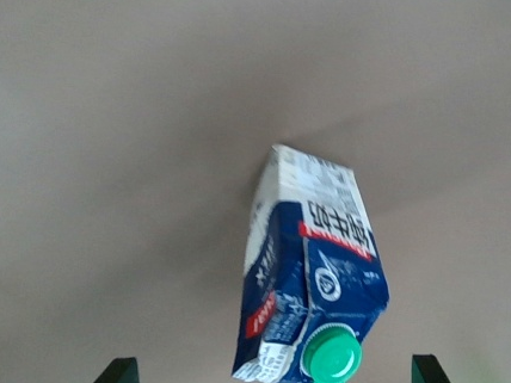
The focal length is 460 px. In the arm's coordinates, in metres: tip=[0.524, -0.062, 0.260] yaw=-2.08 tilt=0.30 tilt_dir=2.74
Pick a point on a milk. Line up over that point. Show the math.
Milk: at (320, 265)
Where the gripper would land: (279, 144)
Gap right in the picture: about 0.023 m
Gap up in the picture: about -0.016 m
Picture right, in the arm's axes = (cos(yaw), sin(yaw)) = (cos(-2.08), sin(-2.08)) = (-0.487, -0.873)
Picture up, in the arm's axes = (-sin(yaw), cos(yaw)) = (0.873, -0.487)
Move = gap right * picture right + gap up * picture up = 0.023 * (-0.487, -0.873) + (-0.016) * (0.873, -0.487) = (-0.025, -0.012) m
New position = tip + move = (0.524, -0.062) + (-0.025, -0.012) = (0.499, -0.074) m
Length of the move = sqrt((-0.025)^2 + (-0.012)^2) = 0.028 m
Lined up to begin with (within 0.02 m)? 0.028 >= 0.02, so no
